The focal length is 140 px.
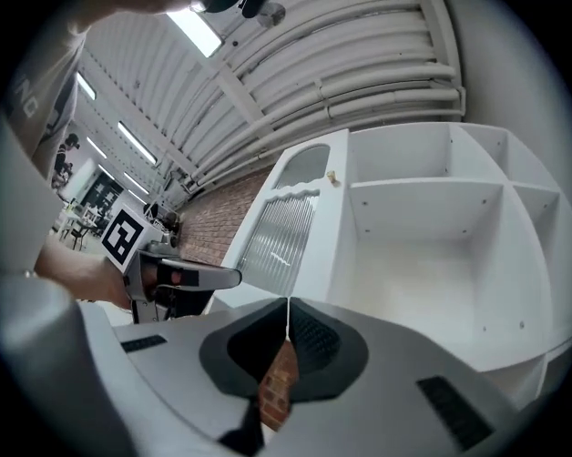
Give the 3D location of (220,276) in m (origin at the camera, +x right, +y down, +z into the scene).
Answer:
(-0.086, 0.063, 0.166)

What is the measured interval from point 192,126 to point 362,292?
2797 mm

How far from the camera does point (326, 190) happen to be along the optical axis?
0.303 meters

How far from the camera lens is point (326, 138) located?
1.533 feet

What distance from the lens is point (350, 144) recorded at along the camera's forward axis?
0.408 m

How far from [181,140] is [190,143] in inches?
9.64

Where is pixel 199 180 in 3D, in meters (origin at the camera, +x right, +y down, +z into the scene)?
(-1.542, -0.857, 2.177)

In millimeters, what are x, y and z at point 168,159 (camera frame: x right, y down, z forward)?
(-2723, -1599, 2457)

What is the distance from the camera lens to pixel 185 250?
1481 millimetres

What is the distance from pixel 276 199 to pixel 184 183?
317.9 centimetres

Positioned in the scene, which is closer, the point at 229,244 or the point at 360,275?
the point at 360,275

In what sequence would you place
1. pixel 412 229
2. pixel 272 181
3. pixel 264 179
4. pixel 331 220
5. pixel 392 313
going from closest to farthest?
pixel 331 220, pixel 392 313, pixel 412 229, pixel 272 181, pixel 264 179

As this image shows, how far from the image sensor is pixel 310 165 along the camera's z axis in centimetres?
42.9

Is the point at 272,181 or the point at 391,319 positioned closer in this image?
the point at 391,319

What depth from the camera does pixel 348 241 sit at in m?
0.288

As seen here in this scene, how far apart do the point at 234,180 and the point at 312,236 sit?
1944mm

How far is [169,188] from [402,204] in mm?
4653

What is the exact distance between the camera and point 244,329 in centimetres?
5.8

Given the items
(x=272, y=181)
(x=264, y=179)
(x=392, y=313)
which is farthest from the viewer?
(x=264, y=179)

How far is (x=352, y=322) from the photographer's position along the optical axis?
0.059 m

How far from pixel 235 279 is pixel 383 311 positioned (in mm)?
393

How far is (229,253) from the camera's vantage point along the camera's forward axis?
365 millimetres

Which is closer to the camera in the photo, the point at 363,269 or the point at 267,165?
the point at 363,269
